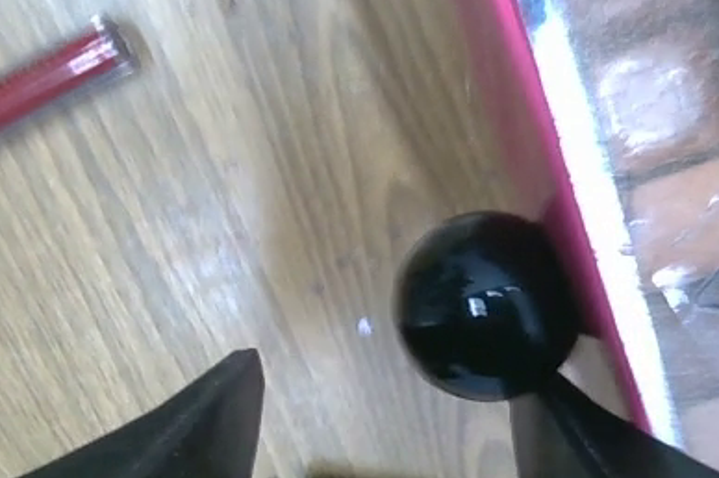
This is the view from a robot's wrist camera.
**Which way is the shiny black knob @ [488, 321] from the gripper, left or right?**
right

